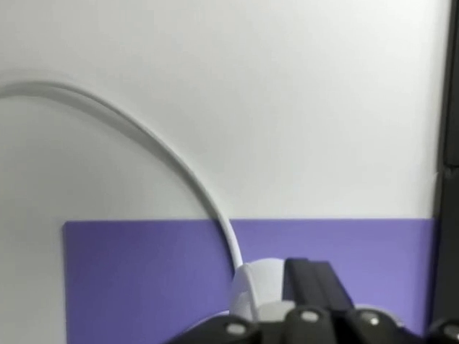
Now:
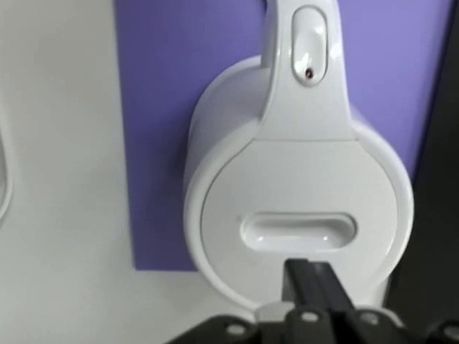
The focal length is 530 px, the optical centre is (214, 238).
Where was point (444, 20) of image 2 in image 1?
[427, 270]
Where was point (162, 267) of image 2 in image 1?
out of view
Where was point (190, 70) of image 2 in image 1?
[152, 331]
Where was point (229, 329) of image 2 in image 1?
on the gripper
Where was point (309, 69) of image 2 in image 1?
out of view
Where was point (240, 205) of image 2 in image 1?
out of view
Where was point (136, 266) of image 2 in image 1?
out of view
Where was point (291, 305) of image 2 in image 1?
on the gripper
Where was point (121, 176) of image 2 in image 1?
out of view
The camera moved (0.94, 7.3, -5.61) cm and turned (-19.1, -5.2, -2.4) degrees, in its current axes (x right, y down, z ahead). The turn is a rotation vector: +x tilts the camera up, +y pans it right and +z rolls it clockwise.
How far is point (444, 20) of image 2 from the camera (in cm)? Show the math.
Match in image 1: (427, 270)
Lens distortion: small
Without the rotation = (427, 270) rotated by (19.1, 5.2, 2.4) degrees = (496, 98)
Parallax in y = 98 − 20 = 78 px
Pixels from centre = 98 − 238 = -140 px
Depth = (focal length × move down − pixels from centre × move ahead) ÷ parallax = (530 × 7.3 − (-140) × (-5.61)) ÷ 78 = (3869 − 785.4) ÷ 78 = 3083.6 ÷ 78 = 39.5 cm
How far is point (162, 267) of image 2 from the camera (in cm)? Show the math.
Match in image 1: out of view, so can't triangulate
Estimated depth ≈ 49.7 cm
